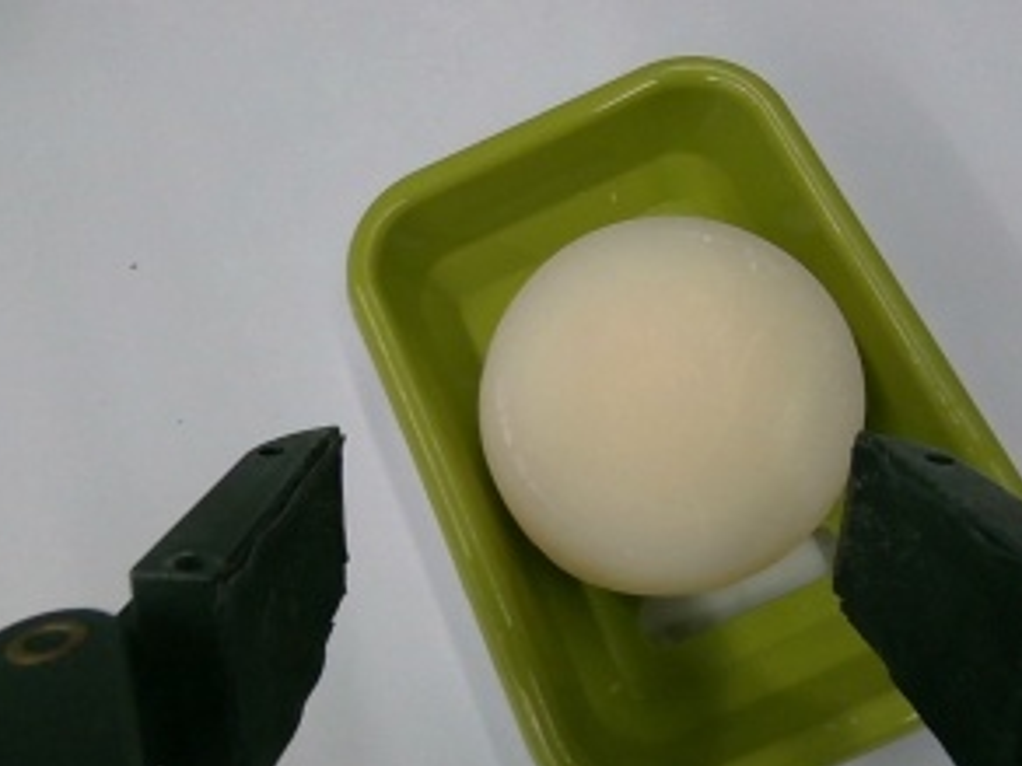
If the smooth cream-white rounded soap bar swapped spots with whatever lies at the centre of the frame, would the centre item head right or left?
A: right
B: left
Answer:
A
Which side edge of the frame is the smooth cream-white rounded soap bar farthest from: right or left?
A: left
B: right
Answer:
A
